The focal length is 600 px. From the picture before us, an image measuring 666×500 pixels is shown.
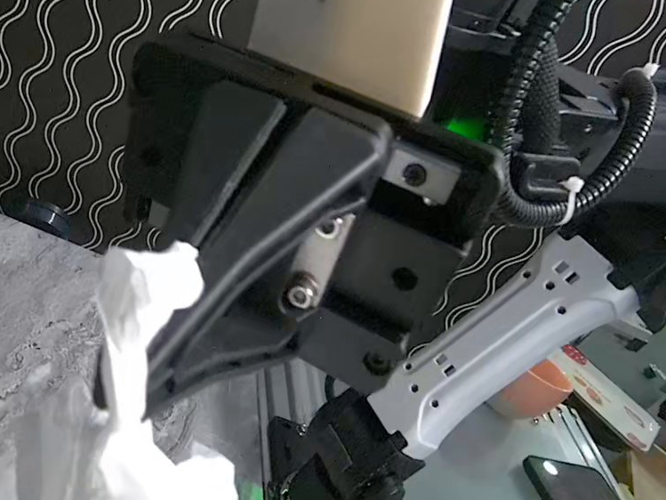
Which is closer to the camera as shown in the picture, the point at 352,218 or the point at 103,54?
the point at 352,218

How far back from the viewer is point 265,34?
16.9 centimetres

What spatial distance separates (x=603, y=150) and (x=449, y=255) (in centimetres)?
21.2

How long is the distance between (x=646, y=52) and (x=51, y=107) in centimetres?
62.6

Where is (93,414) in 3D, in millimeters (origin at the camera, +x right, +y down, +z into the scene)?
(-39, 25, 92)

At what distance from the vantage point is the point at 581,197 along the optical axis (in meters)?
0.349

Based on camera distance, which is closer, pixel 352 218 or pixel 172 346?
pixel 172 346

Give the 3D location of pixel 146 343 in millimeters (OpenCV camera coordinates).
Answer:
(-31, 14, 95)

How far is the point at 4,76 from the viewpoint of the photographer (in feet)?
1.990

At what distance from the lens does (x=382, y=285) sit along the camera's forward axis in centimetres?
17.4

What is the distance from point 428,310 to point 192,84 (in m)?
0.085

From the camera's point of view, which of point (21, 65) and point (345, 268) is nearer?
point (345, 268)

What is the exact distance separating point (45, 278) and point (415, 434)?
40.9cm

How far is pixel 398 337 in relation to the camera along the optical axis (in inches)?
6.93

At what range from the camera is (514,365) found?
50.4 cm

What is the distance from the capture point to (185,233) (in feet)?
0.388

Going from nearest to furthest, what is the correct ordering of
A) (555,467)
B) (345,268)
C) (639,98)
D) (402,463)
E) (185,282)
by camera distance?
1. (185,282)
2. (345,268)
3. (639,98)
4. (402,463)
5. (555,467)

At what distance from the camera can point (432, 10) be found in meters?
0.151

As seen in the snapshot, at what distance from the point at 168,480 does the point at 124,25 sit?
0.601m

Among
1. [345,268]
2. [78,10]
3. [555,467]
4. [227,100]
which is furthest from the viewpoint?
[555,467]

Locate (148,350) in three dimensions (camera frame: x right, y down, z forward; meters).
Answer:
(-0.033, 0.017, 0.102)

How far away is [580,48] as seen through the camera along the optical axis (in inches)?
27.66
